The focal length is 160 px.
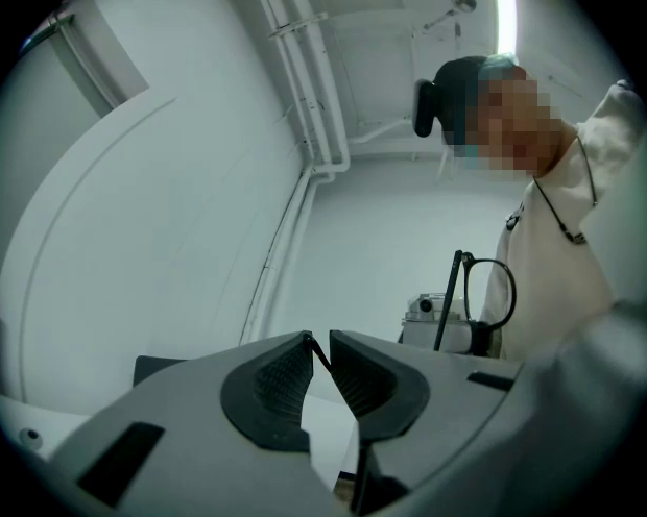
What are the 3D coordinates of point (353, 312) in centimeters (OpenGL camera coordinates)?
(21.3, -38.5, -108.7)

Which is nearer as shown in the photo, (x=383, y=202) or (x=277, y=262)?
(x=277, y=262)

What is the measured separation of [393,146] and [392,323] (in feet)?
6.763

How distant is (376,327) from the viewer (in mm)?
1007

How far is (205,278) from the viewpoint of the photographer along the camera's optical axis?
63.3 cm

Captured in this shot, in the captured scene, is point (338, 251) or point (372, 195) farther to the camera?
point (372, 195)

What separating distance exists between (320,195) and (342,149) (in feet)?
1.864

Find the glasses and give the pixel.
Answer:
(490,293)

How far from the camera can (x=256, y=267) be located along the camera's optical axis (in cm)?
99.4

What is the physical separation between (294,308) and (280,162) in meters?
1.194

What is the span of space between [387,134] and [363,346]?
2368 mm

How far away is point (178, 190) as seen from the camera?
472mm

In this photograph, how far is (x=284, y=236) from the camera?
1.197 metres

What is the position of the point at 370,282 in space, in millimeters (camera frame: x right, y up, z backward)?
(363, -188, -1170)

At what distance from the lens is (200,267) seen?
0.613m

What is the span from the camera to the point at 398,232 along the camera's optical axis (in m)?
1.346

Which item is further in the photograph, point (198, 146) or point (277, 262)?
point (277, 262)

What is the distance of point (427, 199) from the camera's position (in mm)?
1490
